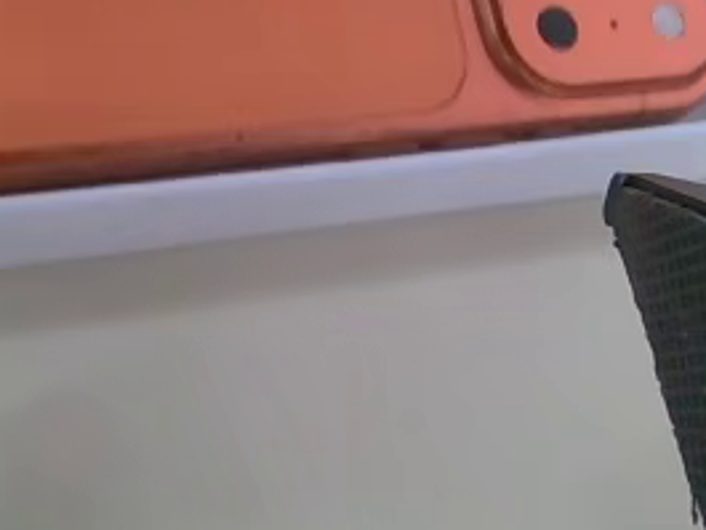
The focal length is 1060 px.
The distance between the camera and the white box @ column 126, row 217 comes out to 135mm.
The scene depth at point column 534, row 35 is 163mm.
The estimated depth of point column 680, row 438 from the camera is 96mm.
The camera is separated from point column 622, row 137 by 171mm.
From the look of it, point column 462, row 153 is 156mm from the camera.
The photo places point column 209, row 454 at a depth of 139mm.
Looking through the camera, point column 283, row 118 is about 142mm away.
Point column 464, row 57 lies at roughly 159mm from the camera.
